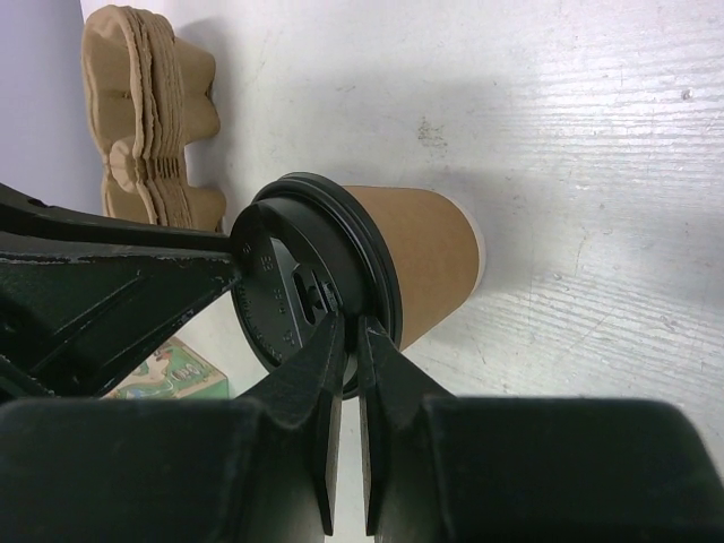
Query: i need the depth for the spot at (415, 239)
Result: Looks like 0.167 m.
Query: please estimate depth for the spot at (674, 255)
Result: Its depth is about 0.165 m.
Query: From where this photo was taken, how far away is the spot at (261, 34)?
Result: Around 0.298 m.
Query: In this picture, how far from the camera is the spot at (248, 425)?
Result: Around 0.037 m.
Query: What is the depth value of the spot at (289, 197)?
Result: The spot at (289, 197) sits about 0.161 m away.
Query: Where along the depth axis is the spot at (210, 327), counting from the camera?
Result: Approximately 0.447 m.
